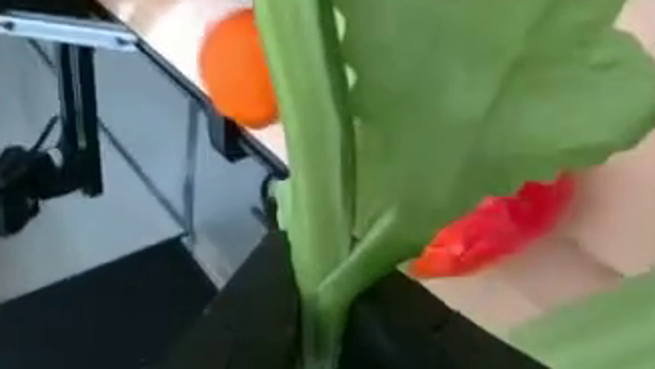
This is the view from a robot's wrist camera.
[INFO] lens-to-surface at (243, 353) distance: 0.065 metres
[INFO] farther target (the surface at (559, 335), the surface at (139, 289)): The surface at (139, 289)
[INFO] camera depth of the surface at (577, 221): 0.312 metres
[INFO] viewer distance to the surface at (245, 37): 0.375 metres
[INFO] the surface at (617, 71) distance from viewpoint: 0.083 metres
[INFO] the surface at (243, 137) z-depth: 0.513 metres
